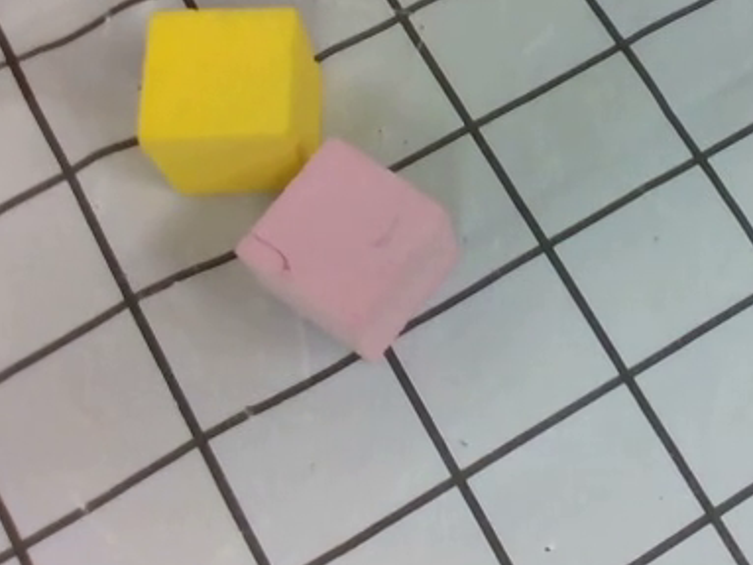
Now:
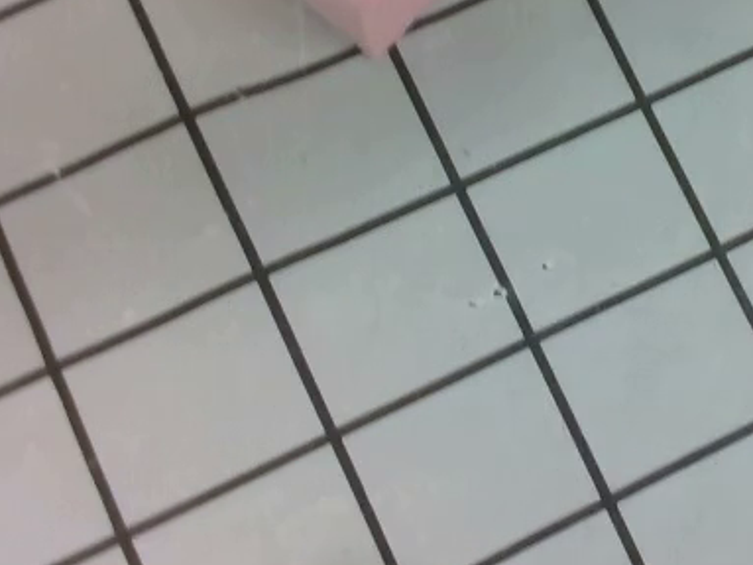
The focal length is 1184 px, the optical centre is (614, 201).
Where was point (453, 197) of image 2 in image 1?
[454, 489]
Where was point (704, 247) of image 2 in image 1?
[699, 512]
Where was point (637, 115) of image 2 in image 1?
[622, 388]
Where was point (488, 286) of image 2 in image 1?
out of view
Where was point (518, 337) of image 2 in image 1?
out of view
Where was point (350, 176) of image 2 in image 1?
[357, 479]
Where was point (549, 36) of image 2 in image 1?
[533, 322]
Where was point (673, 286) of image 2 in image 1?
[673, 554]
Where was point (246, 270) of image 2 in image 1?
out of view
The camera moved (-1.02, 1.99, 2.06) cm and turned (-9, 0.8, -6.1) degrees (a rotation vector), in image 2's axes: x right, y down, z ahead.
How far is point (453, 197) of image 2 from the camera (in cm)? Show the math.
Match in image 1: (454, 489)
Lens distortion: small
Corrected for the turn = (454, 489) rotated by (9, -0.8, 6.1) degrees = (422, 280)
Disparity in y = 280 - 197 = 83 px
Pixels from centre = 280 - 201 = 79 px
Depth = (focal length * move down - pixels from centre * move ahead) / disparity = (1184 * 1.99 - 79 * 2.06) / 83 = (2356.16 - 162.74) / 83 = 2193.42 / 83 = 26.4 cm
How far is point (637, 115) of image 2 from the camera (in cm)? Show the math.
Match in image 1: (622, 388)
Lens distortion: small
Corrected for the turn = (622, 388) rotated by (9, -0.8, 6.1) degrees = (596, 200)
Disparity in y = 200 - 115 = 85 px
Pixels from centre = 200 - 201 = -1 px
Depth = (focal length * move down - pixels from centre * move ahead) / disparity = (1184 * 1.99 - (-1) * 2.06) / 85 = (2356.16 - (-2.06)) / 85 = 2358.22 / 85 = 27.7 cm
